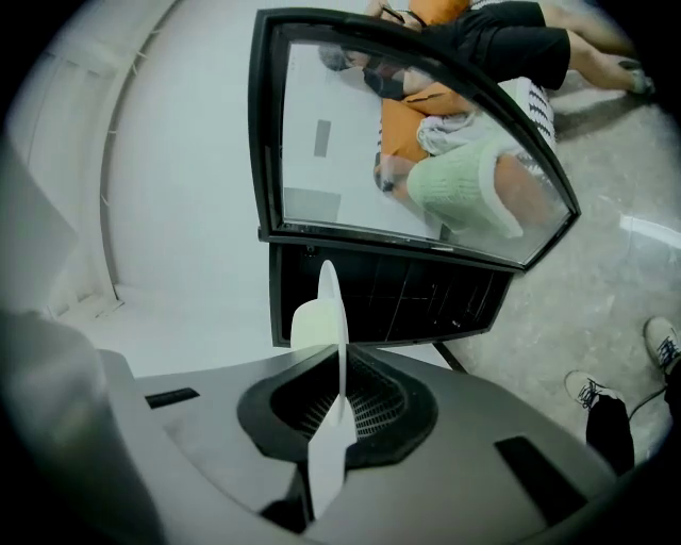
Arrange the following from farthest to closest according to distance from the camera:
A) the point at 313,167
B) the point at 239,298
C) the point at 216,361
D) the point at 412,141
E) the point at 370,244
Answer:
the point at 239,298 > the point at 216,361 > the point at 412,141 > the point at 370,244 > the point at 313,167

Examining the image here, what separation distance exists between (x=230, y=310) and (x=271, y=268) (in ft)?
2.675

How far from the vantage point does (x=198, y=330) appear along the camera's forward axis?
2.645ft

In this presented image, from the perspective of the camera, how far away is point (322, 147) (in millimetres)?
216

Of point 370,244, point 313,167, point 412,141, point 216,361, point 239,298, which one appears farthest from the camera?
point 239,298

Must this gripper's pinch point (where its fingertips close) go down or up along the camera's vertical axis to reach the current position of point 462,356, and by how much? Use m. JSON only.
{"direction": "down", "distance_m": 0.507}

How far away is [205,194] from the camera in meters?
0.687

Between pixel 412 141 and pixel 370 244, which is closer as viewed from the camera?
pixel 370 244

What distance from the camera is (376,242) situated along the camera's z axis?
13.51 inches

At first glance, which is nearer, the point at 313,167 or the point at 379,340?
the point at 313,167

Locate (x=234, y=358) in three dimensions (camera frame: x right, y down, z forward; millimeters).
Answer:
(-564, 470, 702)

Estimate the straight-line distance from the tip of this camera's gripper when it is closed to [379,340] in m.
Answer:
0.482

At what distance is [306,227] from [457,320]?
80.8 cm

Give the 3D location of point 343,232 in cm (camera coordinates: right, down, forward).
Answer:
(0.5, -7.7, 32.4)

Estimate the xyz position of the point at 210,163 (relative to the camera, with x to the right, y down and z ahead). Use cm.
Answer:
(-71.3, -58.4, 63.5)

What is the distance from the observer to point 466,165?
0.995 feet

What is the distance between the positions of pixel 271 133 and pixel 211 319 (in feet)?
3.939

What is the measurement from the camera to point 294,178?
245 millimetres

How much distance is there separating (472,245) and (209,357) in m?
1.256

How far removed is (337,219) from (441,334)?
2.047ft

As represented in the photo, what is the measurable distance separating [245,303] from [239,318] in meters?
0.131

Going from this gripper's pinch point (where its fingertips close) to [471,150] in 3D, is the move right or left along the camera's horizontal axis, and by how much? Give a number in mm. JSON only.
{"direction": "right", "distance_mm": 341}

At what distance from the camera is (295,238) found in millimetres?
310

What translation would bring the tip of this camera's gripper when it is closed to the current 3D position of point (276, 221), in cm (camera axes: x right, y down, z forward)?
(-11.6, -14.5, 18.1)

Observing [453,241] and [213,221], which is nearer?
[453,241]

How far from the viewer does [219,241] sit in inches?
30.91

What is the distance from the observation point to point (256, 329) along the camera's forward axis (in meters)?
0.925
